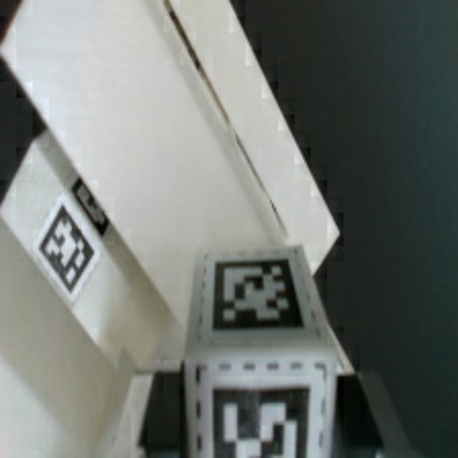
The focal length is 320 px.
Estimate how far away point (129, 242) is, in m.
0.095
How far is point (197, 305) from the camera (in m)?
0.074
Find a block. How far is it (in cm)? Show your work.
Location: (260, 358)
Edge pixels: (187, 352), (334, 352)
Span in pixels = 334 - 187 = 147 px
True span ≈ 3.0 cm
Depth = focal length * true span / span in pixels = 320 * 3.0 / 147 = 6.5 cm
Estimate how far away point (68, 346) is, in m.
0.120
